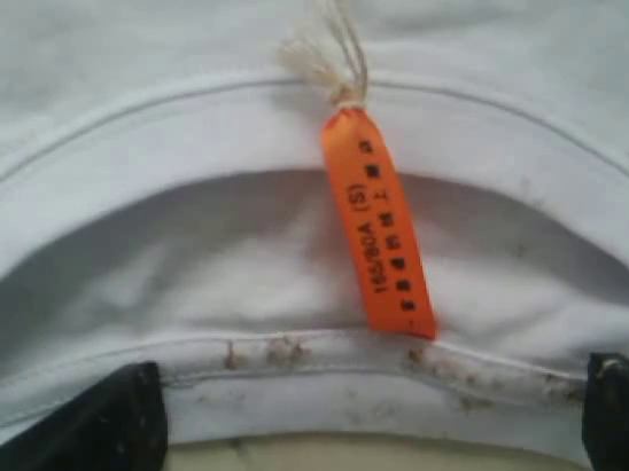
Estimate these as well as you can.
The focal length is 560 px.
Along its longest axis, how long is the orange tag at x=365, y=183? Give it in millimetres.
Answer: 48
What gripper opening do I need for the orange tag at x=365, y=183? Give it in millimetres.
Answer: 13
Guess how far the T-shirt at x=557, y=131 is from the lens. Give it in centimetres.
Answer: 12.5
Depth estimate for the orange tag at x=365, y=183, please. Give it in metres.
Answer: 0.106
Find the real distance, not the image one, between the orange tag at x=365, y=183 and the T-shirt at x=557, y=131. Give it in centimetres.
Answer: 4.8
